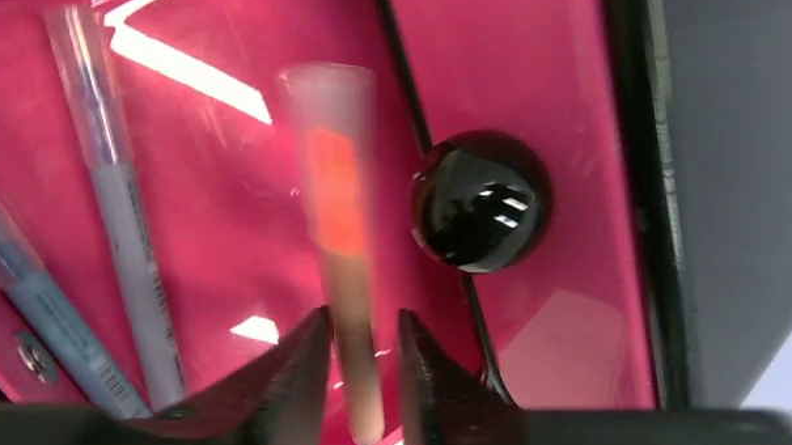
[request] Would you say the blue pen at <24, 288> is left or right of the gripper?
[reply] left
[request] how far is the black knob away from the gripper tips
[centimeters]
[reply] 6.1 centimeters
[request] Sideways distance, fingertips to the pale pen at <115, 216>? [centimeters]
[reply] left 6.7 centimeters
[request] How far to the left or right of where the gripper is pointing is the pastel orange pen at <335, 203>? [centimeters]
[reply] left 0.6 centimeters
[request] How far is the pastel orange pen at <335, 203> beyond where the jaws currently end, along the gripper axis? [centimeters]
[reply] 1.5 centimeters
